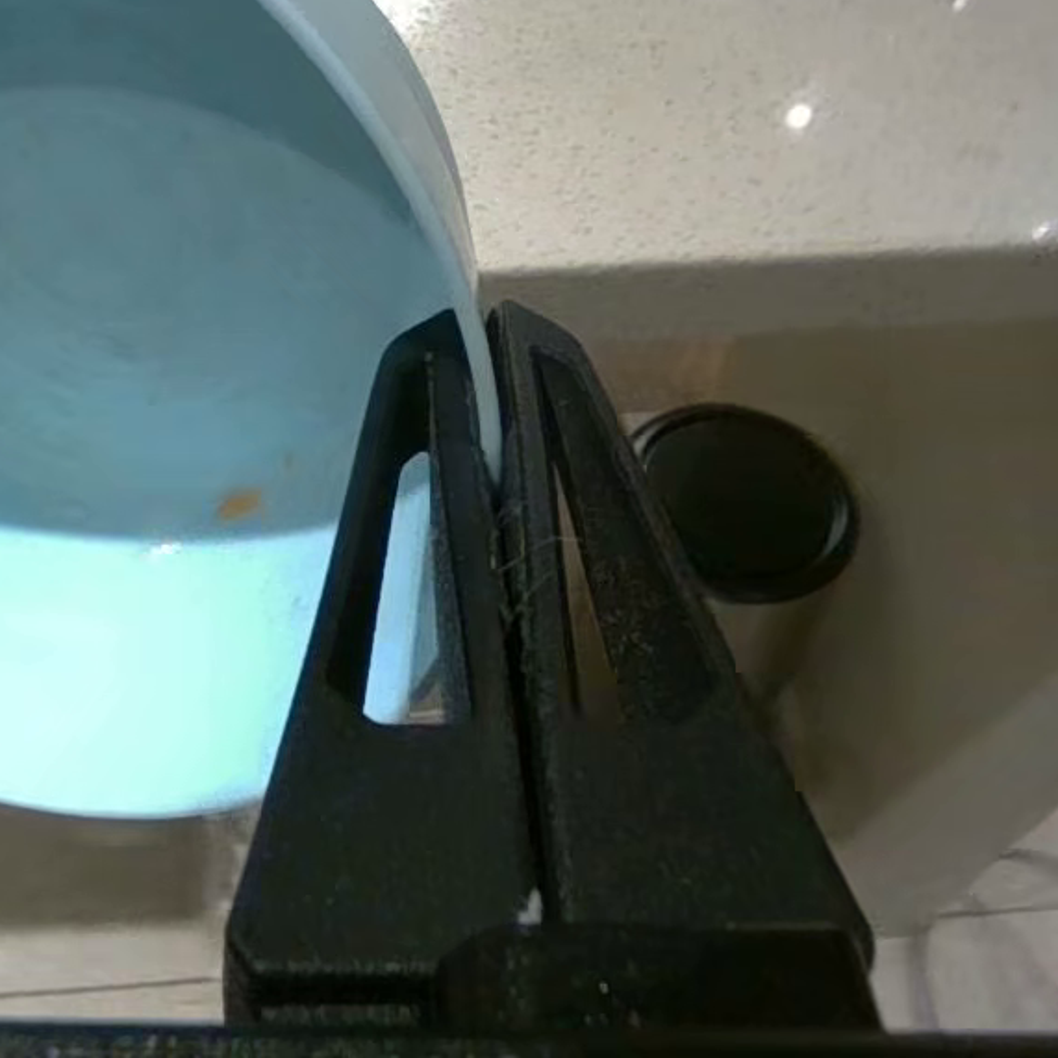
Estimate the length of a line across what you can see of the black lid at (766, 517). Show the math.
Real size ≈ 18.7 cm
Edge pixels: (711, 403), (805, 597)
Apparent size = sqrt((805 - 711)^2 + (597 - 403)^2) = 216 px
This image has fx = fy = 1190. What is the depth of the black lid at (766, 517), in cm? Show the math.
Depth = focal length * real size / apparent size = 1190 * 18.7 / 216 = 103.0 cm
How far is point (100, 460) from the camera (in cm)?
18.7
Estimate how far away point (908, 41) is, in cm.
47.9
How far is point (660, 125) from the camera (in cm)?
43.9
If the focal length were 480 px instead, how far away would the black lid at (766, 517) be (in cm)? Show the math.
Depth = focal length * real size / apparent size = 480 * 18.7 / 216 = 41.6 cm
